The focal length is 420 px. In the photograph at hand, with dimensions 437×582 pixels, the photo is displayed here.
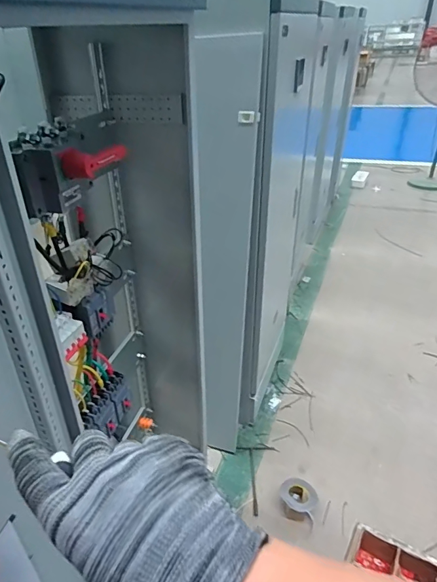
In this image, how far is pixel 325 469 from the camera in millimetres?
1621

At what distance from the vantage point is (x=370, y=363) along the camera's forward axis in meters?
2.124

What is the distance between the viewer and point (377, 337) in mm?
2303

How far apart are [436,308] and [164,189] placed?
6.675 ft

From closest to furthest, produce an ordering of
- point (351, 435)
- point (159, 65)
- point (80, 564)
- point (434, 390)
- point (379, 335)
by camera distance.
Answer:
point (80, 564)
point (159, 65)
point (351, 435)
point (434, 390)
point (379, 335)

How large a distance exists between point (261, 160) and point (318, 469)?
1.149 metres

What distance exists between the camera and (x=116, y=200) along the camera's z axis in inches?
40.13

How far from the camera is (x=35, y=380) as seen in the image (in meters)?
0.469

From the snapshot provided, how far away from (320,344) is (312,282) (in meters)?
0.673

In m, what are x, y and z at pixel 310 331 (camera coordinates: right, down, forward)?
(0.498, 0.227, 2.358)

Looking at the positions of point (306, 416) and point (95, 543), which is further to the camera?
point (306, 416)

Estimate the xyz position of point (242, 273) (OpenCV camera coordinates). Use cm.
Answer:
(7.5, -5.4, 139.0)

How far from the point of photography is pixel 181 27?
78.9cm

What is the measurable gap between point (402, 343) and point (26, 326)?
7.099ft

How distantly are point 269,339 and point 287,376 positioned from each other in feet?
0.985

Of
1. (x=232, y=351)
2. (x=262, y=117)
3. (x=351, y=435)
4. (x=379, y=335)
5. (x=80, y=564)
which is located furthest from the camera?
(x=379, y=335)

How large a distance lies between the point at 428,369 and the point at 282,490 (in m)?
1.047

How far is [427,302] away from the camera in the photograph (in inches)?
100.07

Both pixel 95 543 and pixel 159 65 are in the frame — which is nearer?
pixel 95 543

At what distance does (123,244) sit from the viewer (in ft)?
3.561

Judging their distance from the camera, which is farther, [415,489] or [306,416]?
[306,416]

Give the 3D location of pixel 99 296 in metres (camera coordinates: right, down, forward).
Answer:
(-0.258, 0.012, 0.882)

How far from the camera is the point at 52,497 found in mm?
206
